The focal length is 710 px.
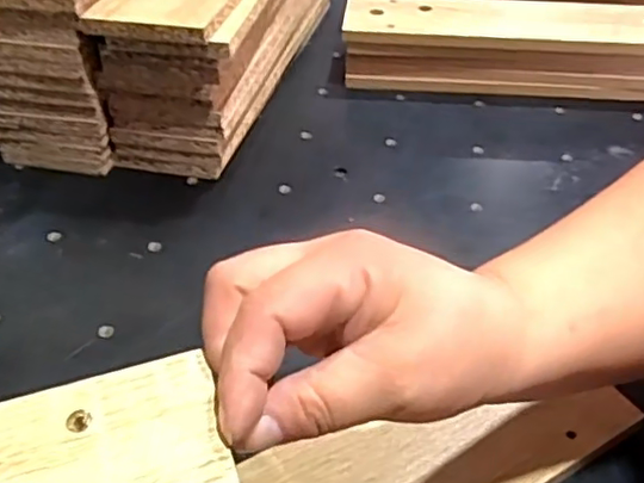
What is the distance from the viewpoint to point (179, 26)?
0.486 meters

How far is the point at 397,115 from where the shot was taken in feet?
2.118

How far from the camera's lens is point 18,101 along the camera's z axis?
55.4 cm

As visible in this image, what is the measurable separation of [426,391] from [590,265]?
94mm

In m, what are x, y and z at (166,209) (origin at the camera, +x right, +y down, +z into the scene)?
(-0.118, -0.025, 0.552)

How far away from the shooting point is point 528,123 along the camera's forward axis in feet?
2.086

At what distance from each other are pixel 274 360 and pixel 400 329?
0.135 feet

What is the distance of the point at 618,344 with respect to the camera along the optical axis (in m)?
0.272

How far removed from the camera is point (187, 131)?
55.4 cm

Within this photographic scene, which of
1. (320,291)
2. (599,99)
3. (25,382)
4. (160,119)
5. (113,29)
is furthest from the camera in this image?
(599,99)

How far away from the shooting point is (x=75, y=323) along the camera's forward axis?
463mm

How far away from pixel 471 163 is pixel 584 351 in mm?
340

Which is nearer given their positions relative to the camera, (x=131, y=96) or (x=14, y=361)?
(x=14, y=361)

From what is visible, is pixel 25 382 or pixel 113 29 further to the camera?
pixel 113 29

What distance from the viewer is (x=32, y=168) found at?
0.592 meters

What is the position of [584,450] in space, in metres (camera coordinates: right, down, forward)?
(0.136, 0.108, 0.361)

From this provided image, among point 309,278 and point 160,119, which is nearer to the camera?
point 309,278

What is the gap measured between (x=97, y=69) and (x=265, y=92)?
0.164 metres

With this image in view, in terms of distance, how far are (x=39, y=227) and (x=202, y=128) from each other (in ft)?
0.454

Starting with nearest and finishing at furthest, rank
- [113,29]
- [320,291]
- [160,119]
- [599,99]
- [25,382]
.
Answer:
[320,291], [25,382], [113,29], [160,119], [599,99]

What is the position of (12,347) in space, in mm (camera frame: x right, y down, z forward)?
(-188, 65, 450)

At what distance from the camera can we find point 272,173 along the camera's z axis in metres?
0.576

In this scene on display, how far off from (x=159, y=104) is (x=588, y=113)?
385mm
